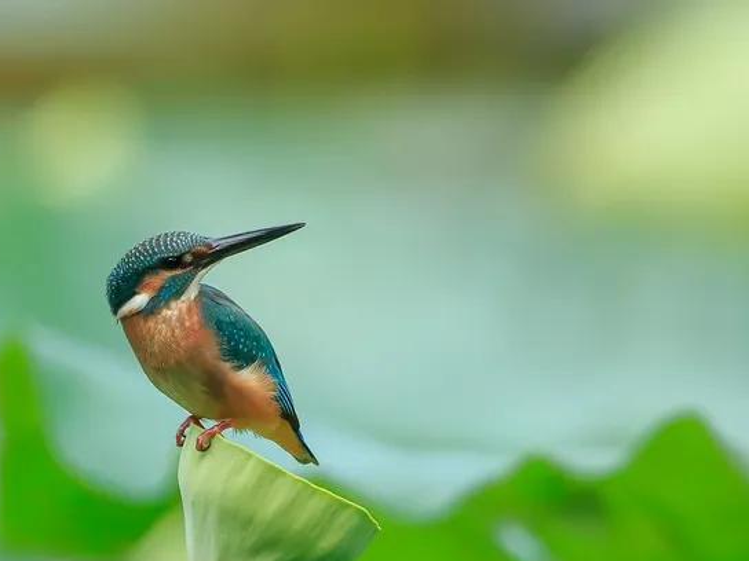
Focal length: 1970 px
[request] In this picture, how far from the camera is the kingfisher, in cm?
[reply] I'd say 76.5 cm.
